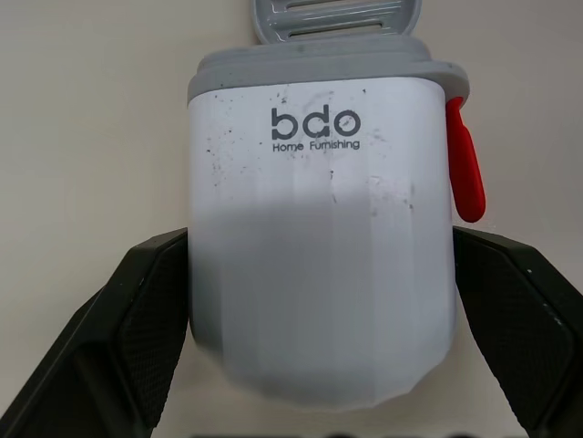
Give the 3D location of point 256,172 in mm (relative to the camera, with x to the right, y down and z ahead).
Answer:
(-8, -10, 77)

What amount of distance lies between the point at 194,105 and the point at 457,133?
2.67 inches

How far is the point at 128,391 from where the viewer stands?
0.200ft

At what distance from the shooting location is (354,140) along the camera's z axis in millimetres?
77

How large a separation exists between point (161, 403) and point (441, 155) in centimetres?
8.2

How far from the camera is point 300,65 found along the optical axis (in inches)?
3.18

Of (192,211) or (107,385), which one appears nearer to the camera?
(107,385)

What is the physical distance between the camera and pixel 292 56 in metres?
0.082

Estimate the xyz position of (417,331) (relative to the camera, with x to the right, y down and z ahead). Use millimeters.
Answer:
(25, 22, 72)

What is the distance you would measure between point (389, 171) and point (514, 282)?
0.108 feet

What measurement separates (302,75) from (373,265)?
4.5 centimetres

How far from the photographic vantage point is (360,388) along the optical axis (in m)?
0.070

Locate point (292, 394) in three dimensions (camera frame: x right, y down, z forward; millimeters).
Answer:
(0, 35, 71)

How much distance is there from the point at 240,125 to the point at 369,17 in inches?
2.97

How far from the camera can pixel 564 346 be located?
0.057 metres

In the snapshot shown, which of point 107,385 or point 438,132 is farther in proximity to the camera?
point 438,132

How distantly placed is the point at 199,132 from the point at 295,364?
0.184ft

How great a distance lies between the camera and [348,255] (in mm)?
72

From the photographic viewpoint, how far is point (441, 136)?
0.272 ft

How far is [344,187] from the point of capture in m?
0.073
